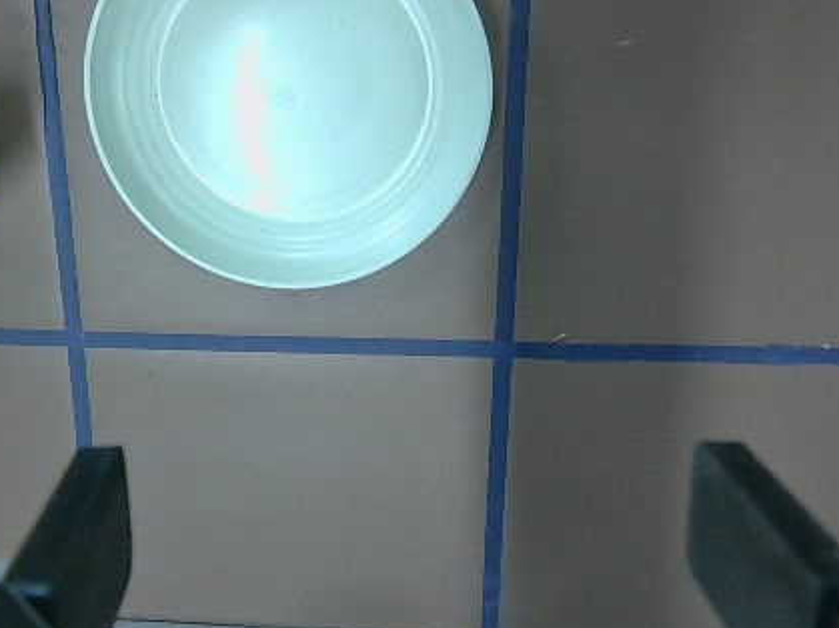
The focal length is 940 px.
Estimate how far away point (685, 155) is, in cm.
46.7
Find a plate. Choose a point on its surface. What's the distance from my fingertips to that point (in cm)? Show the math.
Where the fingertips would meet: at (408, 462), depth ≈ 15.9 cm
Plate: at (291, 77), depth ≈ 46.8 cm
Forward = object depth - fingertip depth = 46.8 - 15.9 = 30.9 cm
Right of the fingertips ≈ -3.6 cm
Down from the fingertips ≈ -11.8 cm
Total distance = sqrt(forward^2 + right^2 + down^2) = sqrt(30.9^2 + (-3.6)^2 + (-11.8)^2) = 33.3 cm
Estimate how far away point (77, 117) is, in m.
0.49
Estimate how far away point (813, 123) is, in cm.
45.7
